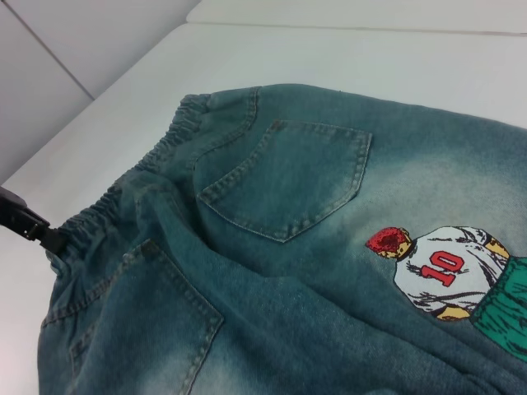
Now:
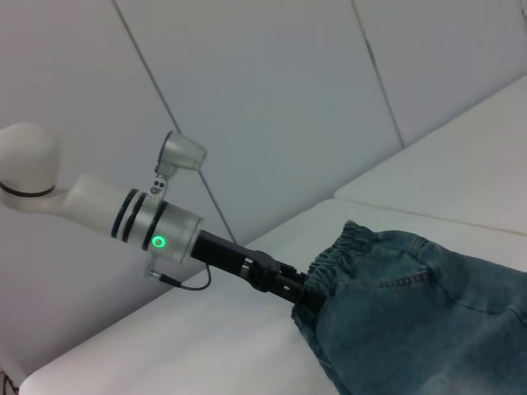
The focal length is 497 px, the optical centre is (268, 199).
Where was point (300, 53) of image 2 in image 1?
out of view
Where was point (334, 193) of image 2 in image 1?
[187, 16]
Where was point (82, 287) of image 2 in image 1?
out of view
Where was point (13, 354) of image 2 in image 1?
out of view
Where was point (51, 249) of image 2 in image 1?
out of view
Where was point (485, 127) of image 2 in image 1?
out of view
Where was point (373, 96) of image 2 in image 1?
out of view
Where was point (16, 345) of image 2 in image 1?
out of view
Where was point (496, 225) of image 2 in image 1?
[337, 24]
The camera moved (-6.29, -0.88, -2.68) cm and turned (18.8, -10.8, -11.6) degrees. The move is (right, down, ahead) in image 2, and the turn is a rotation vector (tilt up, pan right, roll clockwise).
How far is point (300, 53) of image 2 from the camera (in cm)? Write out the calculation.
Same point in image 1: out of view, so can't triangulate
Estimated depth ≈ 87.3 cm
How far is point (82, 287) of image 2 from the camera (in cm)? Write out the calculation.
Same point in image 1: out of view, so can't triangulate
Estimated depth ≈ 79.7 cm
